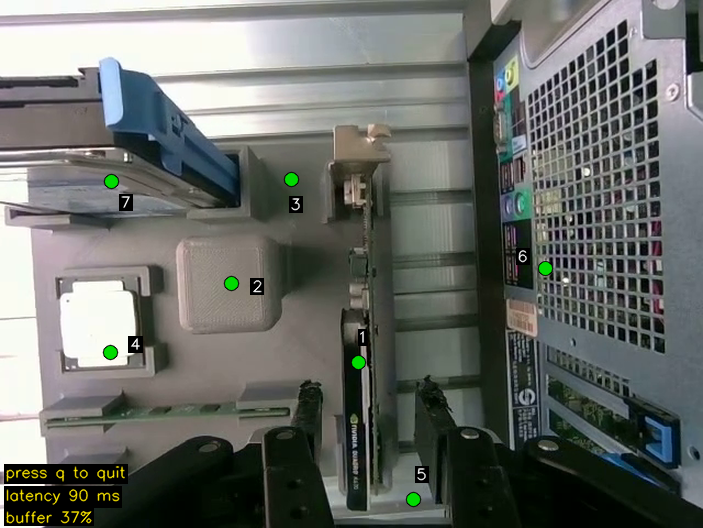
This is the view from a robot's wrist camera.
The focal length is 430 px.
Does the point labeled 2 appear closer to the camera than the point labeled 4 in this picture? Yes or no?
Yes.
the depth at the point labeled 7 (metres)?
0.150
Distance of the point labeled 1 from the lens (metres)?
0.193
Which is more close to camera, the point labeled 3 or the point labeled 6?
point labeled 6
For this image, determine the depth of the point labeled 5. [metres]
0.280
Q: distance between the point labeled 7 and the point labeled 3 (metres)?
0.127
